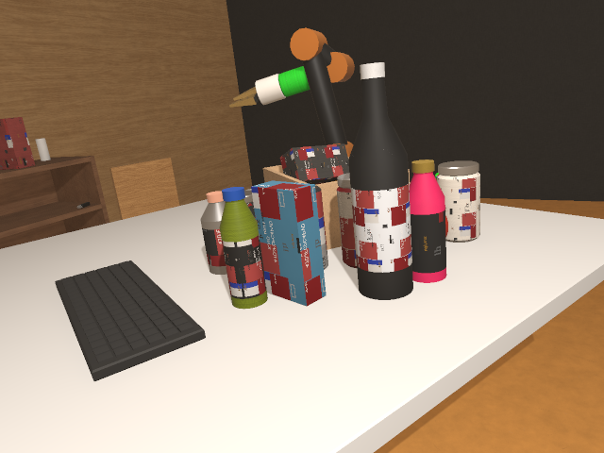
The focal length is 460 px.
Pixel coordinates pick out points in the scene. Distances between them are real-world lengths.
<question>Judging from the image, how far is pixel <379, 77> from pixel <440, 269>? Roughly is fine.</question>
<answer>28 cm</answer>
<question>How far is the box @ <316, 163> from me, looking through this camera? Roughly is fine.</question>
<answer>97 cm</answer>
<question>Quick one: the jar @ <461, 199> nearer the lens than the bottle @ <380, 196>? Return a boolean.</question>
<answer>false</answer>
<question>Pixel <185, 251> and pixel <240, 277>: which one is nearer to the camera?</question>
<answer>pixel <240, 277></answer>
